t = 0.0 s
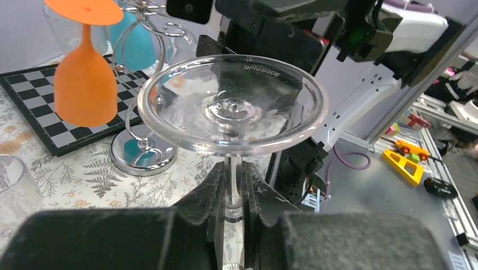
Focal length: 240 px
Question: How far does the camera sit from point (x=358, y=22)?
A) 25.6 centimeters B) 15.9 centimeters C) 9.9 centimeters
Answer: A)

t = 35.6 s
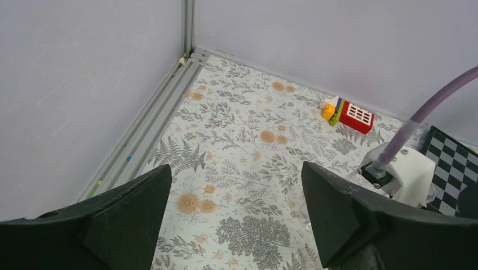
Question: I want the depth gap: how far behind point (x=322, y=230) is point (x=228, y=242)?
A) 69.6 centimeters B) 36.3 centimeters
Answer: B)

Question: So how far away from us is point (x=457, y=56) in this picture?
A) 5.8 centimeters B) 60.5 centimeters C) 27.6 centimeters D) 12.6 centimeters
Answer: B)

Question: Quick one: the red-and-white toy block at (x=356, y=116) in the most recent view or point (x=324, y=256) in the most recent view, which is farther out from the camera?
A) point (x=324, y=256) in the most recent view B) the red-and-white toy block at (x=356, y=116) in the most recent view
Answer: B)

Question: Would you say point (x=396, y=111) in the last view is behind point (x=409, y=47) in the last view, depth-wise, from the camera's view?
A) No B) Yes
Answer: B)

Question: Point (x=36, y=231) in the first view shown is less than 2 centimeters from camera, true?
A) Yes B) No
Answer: B)

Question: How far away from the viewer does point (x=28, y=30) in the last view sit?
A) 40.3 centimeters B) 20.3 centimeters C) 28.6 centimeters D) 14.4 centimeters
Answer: C)

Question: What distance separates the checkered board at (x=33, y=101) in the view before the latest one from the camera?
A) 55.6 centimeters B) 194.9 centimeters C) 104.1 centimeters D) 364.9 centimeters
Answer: A)

